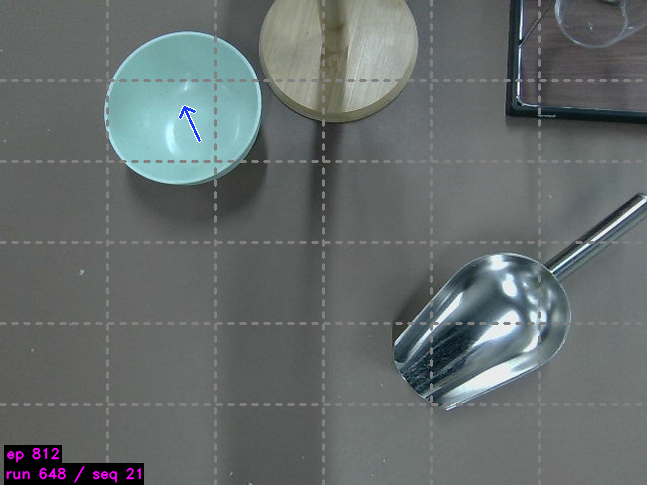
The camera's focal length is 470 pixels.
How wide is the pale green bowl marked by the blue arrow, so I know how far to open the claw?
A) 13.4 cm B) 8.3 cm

A

